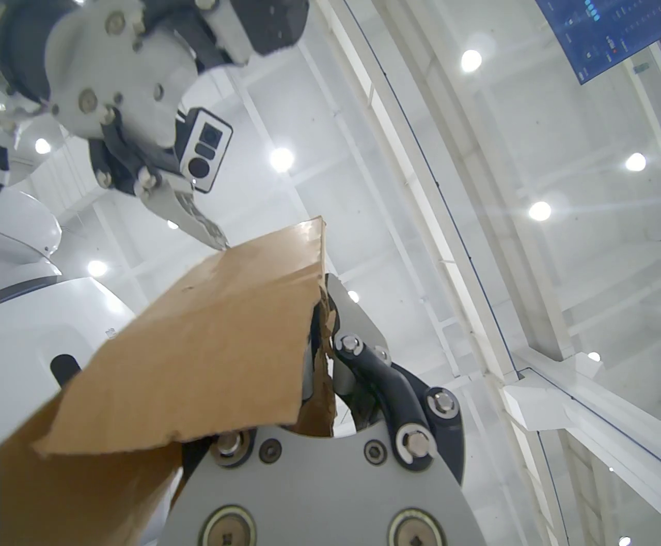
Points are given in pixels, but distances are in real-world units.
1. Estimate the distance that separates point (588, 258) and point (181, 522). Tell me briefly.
~18.1 feet
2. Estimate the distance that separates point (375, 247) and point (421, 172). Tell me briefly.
~5.2 feet
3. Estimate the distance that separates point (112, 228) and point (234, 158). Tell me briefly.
~10.7 feet
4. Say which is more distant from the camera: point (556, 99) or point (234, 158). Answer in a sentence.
I think point (234, 158).
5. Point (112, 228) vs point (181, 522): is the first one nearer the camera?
No.
